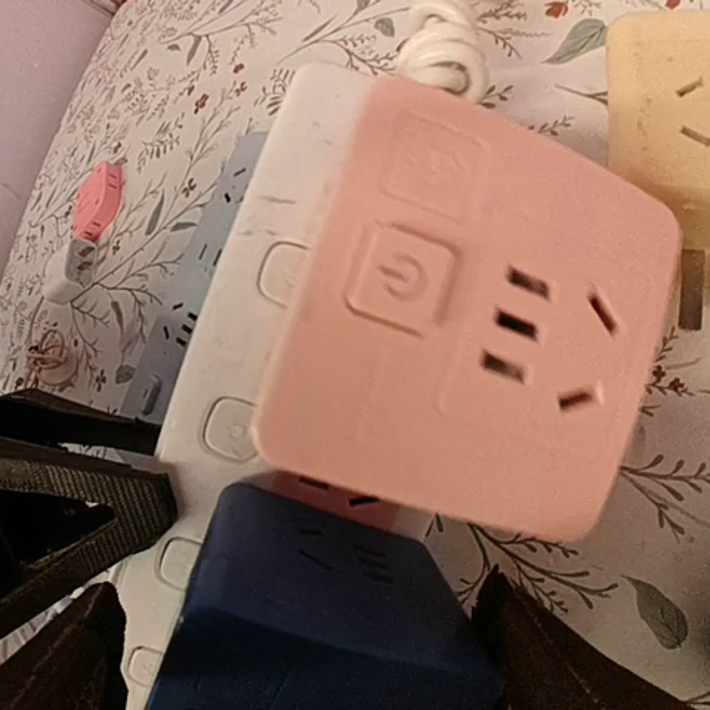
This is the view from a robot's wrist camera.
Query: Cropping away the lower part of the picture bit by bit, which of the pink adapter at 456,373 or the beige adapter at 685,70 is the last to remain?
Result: the beige adapter
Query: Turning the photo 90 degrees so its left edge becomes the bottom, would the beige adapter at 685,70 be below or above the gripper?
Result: above
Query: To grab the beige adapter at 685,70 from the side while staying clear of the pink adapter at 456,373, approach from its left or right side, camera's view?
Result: right
